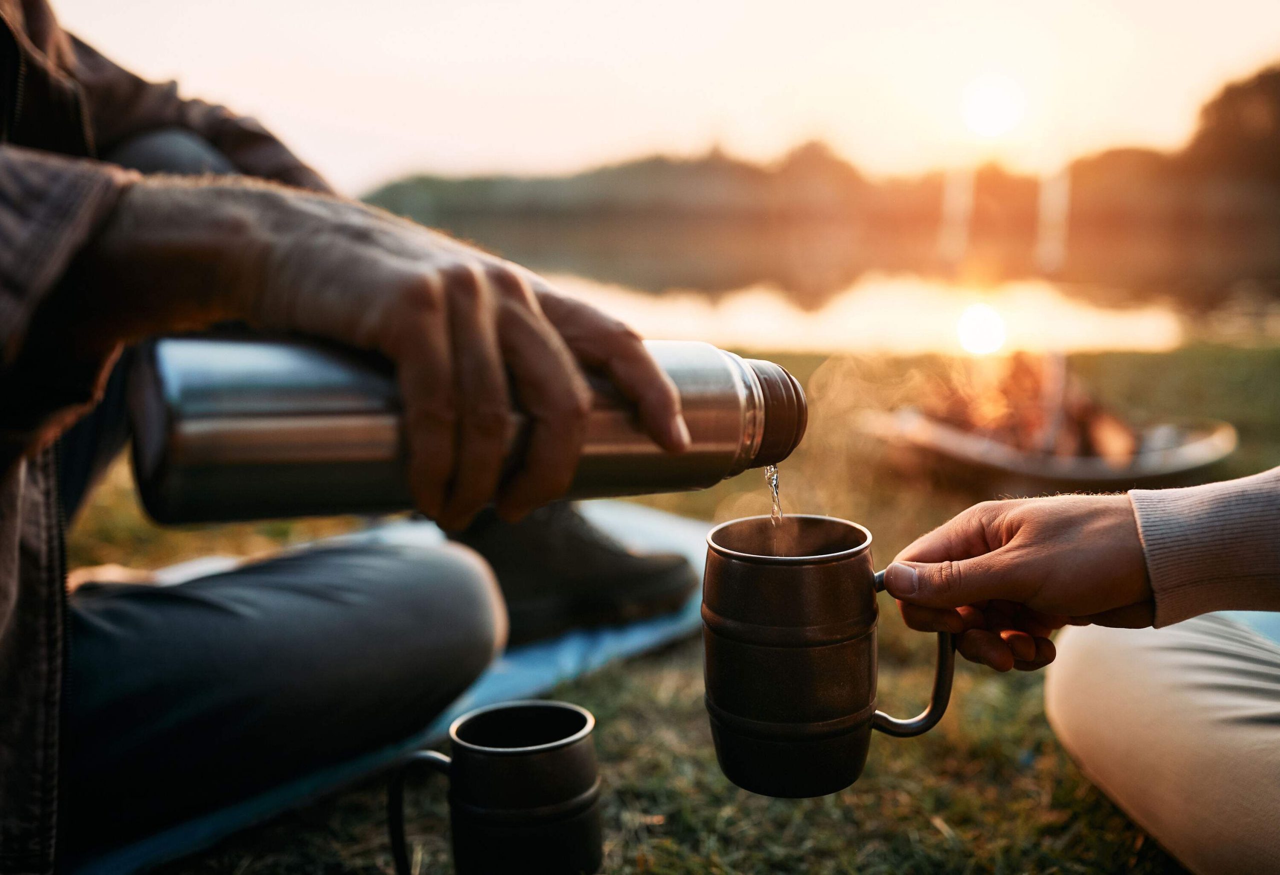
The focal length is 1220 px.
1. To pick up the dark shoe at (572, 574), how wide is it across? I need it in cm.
That'd be about 10.3 cm.
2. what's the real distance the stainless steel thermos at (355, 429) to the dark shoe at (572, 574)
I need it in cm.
Somewhere around 65.1 cm.
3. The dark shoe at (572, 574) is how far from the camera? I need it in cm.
The depth is 106.6 cm.
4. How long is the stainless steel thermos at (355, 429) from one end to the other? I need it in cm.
Roughly 23.6 cm.
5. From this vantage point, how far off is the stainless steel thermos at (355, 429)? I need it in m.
It's about 0.427 m away.
